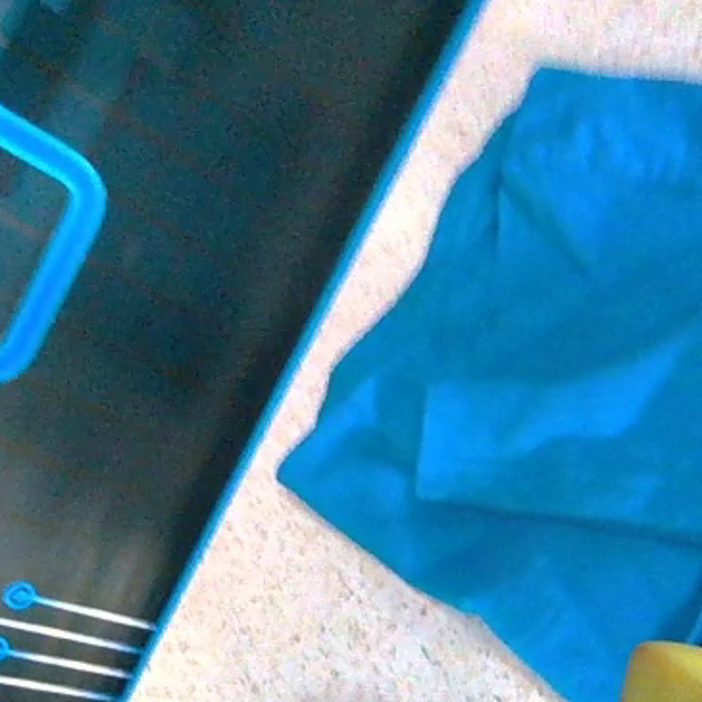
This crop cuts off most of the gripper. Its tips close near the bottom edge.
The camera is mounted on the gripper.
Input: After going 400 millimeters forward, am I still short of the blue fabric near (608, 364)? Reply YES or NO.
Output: NO
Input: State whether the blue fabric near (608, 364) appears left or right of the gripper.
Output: right
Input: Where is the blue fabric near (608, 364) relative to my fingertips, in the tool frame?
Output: right: 119 millimeters; down: 44 millimeters; forward: 199 millimeters
